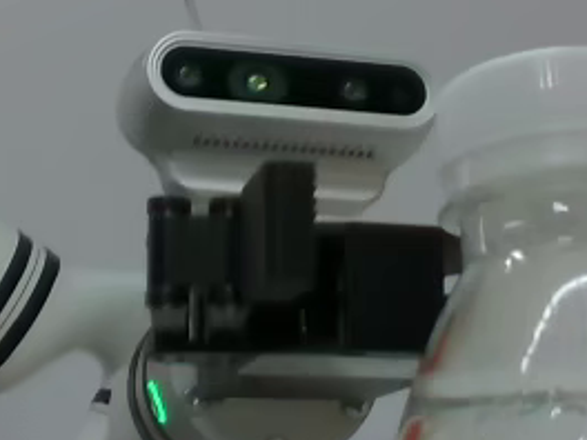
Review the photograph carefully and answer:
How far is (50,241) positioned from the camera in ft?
2.73

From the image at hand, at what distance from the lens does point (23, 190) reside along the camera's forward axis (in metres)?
0.83

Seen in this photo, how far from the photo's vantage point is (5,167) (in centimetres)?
82.5

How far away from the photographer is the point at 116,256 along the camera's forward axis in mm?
842

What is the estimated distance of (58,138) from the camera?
0.83m

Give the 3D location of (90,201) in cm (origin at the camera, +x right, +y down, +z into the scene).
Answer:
(-12.7, -1.2, 83.5)

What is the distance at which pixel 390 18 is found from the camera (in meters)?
0.85

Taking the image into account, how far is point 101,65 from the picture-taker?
2.717 feet

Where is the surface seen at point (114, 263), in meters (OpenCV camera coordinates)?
(-0.112, 0.027, 0.841)

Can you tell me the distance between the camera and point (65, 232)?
836 millimetres

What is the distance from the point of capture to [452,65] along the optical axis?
85.5cm
